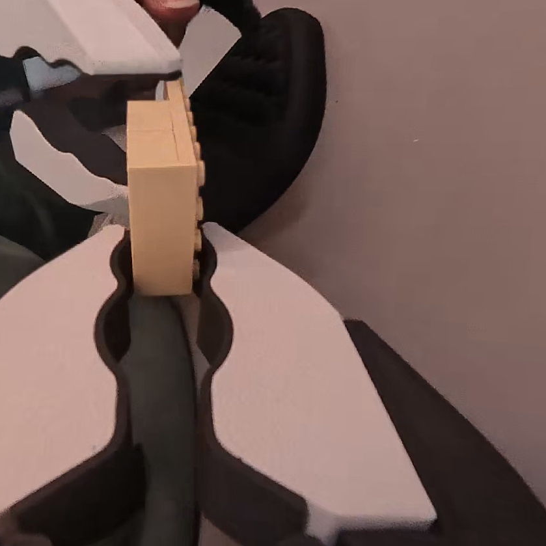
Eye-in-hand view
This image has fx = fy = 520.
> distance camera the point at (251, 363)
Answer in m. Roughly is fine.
It's 0.09 m away.
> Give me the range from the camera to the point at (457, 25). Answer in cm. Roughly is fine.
Around 21 cm.
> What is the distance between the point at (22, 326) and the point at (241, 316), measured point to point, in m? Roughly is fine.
Best guess: 0.04 m.
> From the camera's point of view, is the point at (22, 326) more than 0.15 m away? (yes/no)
no
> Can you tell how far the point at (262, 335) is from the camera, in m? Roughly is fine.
The depth is 0.09 m.
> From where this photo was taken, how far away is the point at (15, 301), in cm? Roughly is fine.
About 9 cm from the camera.
